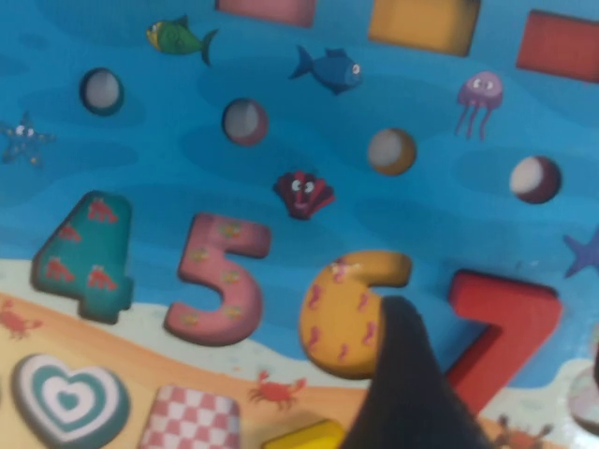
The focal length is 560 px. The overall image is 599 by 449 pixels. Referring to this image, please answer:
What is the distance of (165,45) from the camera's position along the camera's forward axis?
0.502ft

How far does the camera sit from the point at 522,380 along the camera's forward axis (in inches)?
6.20

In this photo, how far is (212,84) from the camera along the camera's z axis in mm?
154

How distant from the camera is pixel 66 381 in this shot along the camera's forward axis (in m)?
0.177

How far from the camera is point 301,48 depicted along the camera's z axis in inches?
5.86

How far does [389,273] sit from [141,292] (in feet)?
0.239

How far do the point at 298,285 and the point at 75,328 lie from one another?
0.230ft

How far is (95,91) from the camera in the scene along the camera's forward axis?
158 mm

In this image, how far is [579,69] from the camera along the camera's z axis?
141mm

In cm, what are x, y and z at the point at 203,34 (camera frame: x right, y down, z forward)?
(-2.4, -5.2, 15.1)

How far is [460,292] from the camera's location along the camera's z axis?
0.494 feet

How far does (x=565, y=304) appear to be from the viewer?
5.99 inches

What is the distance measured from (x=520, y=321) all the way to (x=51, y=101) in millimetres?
142

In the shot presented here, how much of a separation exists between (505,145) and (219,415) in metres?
0.113

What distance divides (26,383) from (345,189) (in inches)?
4.63

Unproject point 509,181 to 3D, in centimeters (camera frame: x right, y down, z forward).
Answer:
(5.7, -1.3, 14.8)

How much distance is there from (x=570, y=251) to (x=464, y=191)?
32 millimetres

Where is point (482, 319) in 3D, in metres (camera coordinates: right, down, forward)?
(0.050, 0.024, 0.151)
